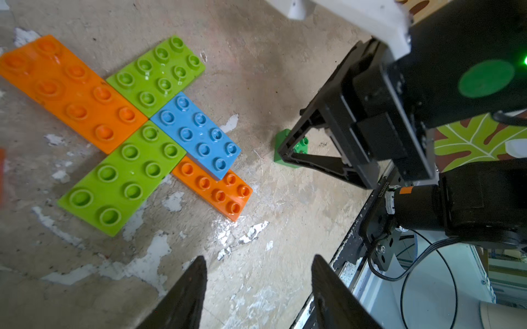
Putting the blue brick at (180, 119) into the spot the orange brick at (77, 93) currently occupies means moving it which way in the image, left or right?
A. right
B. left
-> B.
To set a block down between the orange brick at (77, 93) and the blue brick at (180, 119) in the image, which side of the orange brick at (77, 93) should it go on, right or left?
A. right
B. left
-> A.
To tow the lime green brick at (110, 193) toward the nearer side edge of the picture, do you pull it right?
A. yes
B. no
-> B.
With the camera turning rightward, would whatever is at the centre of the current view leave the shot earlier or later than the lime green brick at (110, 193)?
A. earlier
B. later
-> B.
